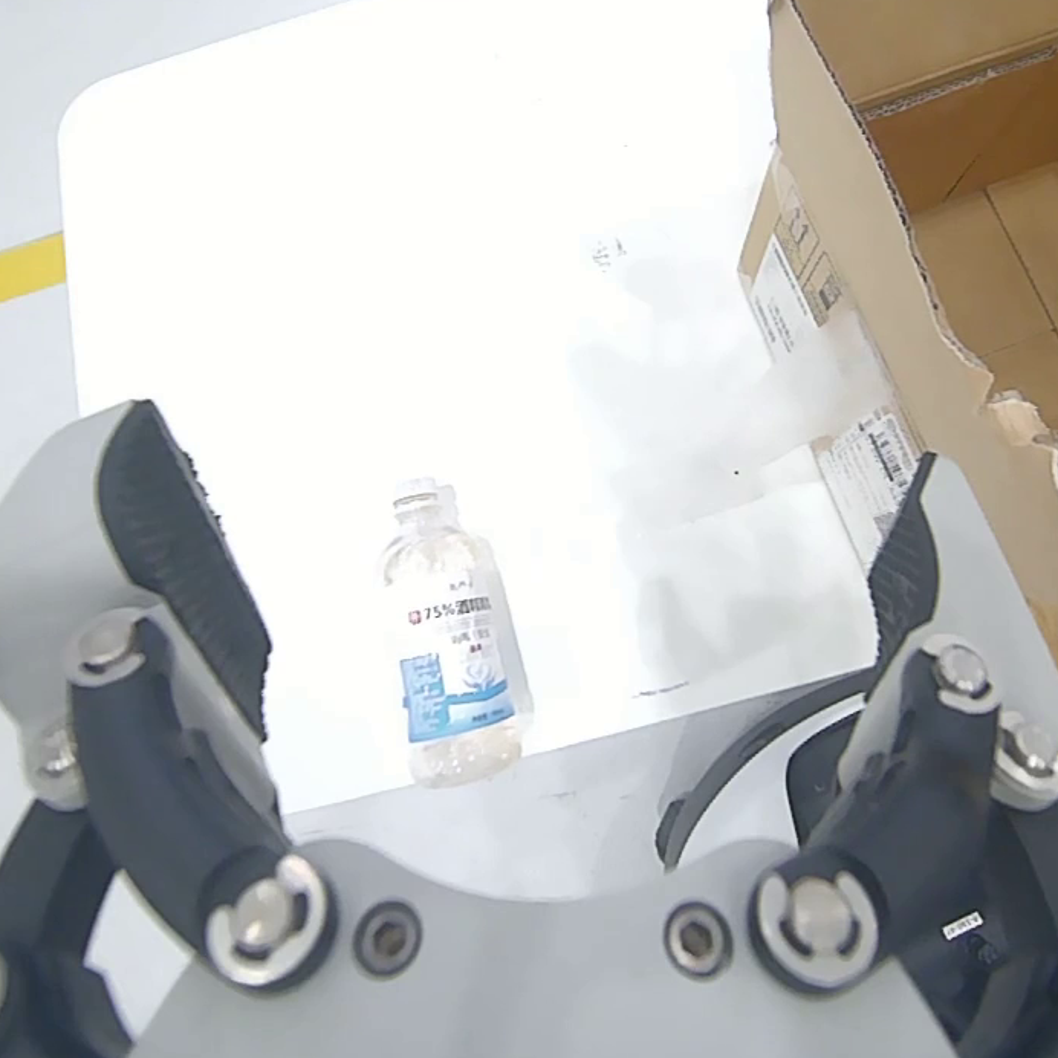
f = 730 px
**I need the width of the small bottle. (in centimeters)**
Roughly 7.3 centimetres.

**Determine the length of the small bottle. (in centimeters)**
Roughly 17.8 centimetres.

**Determine whether the small bottle or the table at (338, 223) is closer to the camera.**
The small bottle.

